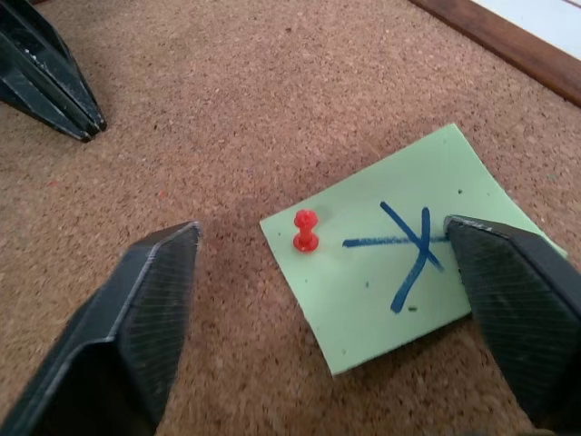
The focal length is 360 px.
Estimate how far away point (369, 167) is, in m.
0.125
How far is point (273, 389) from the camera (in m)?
0.092
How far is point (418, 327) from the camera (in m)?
0.095
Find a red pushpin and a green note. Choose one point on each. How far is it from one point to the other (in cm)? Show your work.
Red pushpin: at (305, 241), depth: about 11.0 cm
Green note: at (343, 286), depth: about 10.4 cm
Difference in the image plane: about 1.7 cm
Depth difference = 11.0 - 10.4 = 0.6 cm
Distance = sqrt(difference in the image plane^2 + depth difference^2) = sqrt(1.7^2 + 0.6^2) = 1.8 cm
